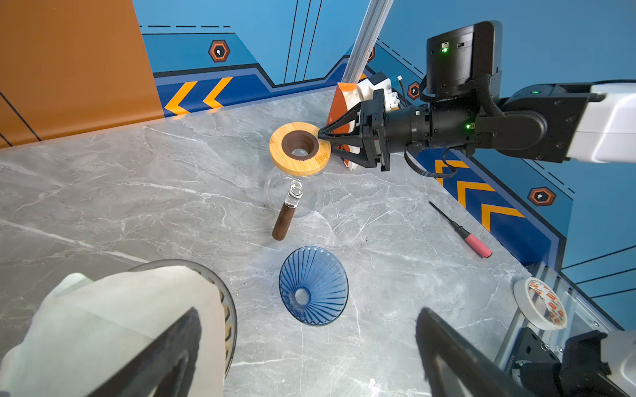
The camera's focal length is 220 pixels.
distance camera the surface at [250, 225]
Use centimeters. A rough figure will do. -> ~40 centimeters
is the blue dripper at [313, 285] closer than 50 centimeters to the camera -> Yes
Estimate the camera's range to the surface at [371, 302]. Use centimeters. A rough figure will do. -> ~38 centimeters
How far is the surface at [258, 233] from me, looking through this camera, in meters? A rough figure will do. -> ~0.40 meters
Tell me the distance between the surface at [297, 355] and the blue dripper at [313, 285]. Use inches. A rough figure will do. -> ~3 inches
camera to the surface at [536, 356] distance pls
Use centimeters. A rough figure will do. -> ~40 centimeters
